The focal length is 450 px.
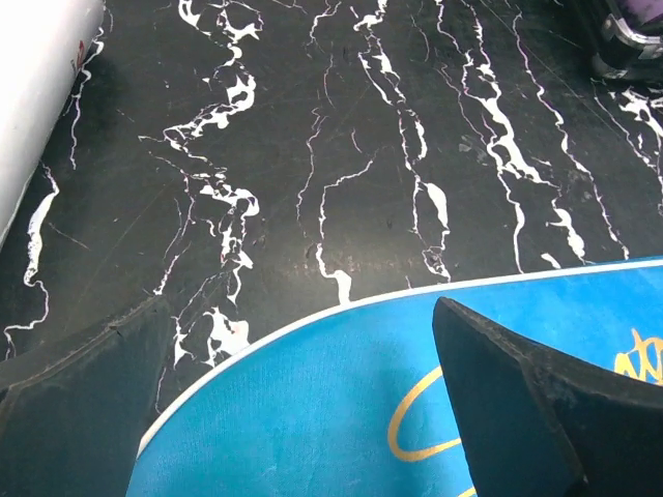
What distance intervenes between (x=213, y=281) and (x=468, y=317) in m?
0.12

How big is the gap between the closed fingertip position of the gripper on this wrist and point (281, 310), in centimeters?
5.6

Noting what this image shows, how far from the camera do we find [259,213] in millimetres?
223

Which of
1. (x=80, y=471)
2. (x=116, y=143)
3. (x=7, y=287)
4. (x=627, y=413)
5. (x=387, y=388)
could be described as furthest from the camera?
(x=116, y=143)

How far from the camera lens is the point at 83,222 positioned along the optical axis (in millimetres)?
208

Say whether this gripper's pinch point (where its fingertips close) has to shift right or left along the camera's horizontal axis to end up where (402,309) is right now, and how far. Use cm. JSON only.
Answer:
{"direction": "right", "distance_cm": 3.9}

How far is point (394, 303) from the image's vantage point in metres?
0.19

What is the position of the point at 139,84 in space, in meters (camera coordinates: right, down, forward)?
(-0.109, -0.093, 0.248)

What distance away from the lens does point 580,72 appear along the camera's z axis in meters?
0.30

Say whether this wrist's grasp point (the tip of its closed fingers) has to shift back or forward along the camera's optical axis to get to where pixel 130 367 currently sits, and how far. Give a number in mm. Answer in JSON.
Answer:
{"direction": "back", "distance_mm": 33}

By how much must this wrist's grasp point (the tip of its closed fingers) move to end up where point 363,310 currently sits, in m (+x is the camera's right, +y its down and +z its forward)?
(0.023, 0.006, 0.035)

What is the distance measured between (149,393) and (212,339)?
0.06 metres

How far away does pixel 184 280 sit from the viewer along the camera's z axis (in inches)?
7.98

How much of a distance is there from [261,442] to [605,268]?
0.546ft

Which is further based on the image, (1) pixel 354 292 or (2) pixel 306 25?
(2) pixel 306 25

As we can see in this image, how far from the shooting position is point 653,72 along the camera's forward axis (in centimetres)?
28.3

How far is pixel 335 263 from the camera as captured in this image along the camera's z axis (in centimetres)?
21.7

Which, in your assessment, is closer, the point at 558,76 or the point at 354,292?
the point at 354,292

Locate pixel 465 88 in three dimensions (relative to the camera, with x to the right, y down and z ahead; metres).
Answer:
(0.082, -0.098, 0.280)

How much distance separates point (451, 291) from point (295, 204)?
8.7 centimetres

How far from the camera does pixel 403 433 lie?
0.16 meters

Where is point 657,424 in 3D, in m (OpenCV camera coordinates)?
(0.041, 0.022, 0.058)

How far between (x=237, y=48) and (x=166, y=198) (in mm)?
112

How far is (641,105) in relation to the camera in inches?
11.57

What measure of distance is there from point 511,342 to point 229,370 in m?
0.10

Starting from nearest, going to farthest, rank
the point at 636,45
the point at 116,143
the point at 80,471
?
the point at 80,471 → the point at 116,143 → the point at 636,45

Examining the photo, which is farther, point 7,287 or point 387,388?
point 7,287
